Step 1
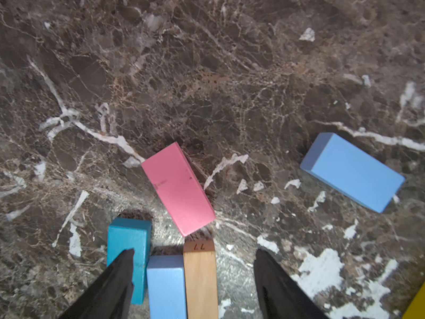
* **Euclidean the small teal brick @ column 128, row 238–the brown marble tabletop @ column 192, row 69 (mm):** 127
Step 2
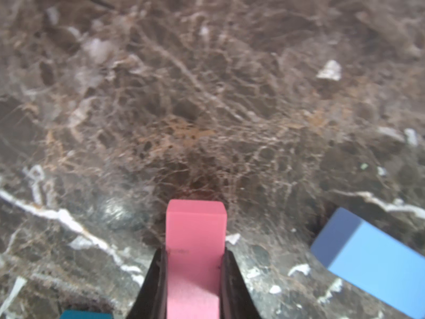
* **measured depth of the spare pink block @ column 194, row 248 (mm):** 84
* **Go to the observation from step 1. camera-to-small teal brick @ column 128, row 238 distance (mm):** 128
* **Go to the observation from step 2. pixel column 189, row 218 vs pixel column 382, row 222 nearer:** pixel column 189, row 218
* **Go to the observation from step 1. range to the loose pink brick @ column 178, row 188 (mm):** 126
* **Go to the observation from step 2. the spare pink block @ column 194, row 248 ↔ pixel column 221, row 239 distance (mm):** 13
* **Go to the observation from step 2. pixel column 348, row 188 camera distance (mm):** 104
